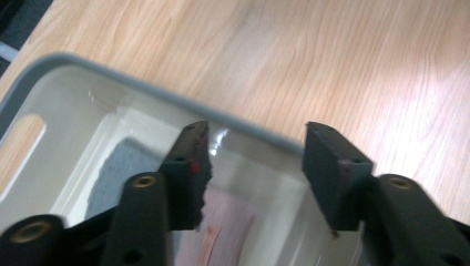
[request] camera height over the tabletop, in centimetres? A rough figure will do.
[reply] 22 cm
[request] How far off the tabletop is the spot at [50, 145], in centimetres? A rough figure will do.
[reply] 4 cm
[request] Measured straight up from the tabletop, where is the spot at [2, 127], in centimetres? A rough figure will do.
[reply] 8 cm
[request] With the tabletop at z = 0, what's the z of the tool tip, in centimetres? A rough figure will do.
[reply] 11 cm
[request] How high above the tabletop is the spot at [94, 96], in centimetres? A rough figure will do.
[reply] 4 cm
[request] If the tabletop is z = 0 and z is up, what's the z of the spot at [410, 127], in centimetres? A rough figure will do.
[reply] 0 cm
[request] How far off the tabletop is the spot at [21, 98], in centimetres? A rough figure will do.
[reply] 9 cm
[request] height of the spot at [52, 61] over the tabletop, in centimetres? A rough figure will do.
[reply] 9 cm
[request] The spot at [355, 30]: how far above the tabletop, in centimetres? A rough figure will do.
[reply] 0 cm
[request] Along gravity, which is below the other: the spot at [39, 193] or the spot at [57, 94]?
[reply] The spot at [39, 193]
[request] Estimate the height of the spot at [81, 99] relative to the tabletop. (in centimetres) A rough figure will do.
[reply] 4 cm
